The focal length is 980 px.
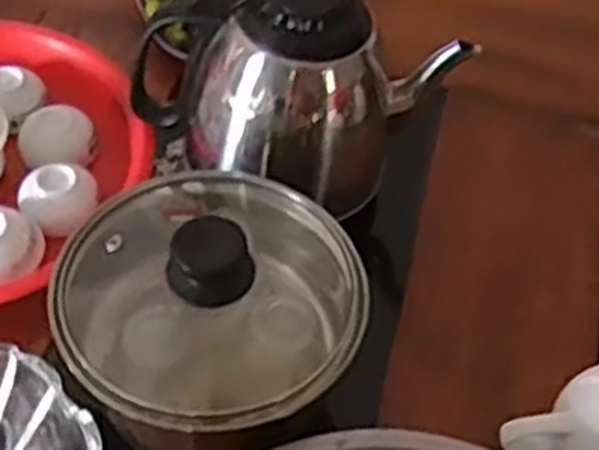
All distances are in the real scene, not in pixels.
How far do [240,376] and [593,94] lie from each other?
435 mm

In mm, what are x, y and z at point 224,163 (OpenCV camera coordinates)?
(-47, -38, 613)

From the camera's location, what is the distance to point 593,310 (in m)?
0.63

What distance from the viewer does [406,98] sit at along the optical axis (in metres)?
0.60

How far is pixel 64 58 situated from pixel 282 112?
0.20 m

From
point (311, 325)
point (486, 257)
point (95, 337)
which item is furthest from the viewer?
point (486, 257)

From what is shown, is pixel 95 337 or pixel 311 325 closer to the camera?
pixel 311 325

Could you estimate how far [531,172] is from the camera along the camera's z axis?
0.68 m

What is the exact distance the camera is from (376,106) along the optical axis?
0.61 meters

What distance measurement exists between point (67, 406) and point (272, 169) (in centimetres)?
21.5

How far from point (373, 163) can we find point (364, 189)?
18 millimetres

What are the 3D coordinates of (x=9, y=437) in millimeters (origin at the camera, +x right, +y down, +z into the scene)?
(-143, 105, 480)

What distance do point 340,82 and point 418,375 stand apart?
181 mm

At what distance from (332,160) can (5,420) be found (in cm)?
25.7

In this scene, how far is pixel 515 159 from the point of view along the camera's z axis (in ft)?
2.24

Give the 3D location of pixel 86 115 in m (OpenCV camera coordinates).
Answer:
(-0.148, -0.076, 0.682)

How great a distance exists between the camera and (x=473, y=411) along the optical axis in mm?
553

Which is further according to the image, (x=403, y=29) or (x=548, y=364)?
(x=403, y=29)

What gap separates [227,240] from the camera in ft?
1.61

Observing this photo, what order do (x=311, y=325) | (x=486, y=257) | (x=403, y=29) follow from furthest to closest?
(x=403, y=29) > (x=486, y=257) > (x=311, y=325)

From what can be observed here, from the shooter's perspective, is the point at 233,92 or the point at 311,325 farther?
the point at 233,92

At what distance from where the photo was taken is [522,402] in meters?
0.57

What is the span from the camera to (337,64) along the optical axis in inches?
23.19
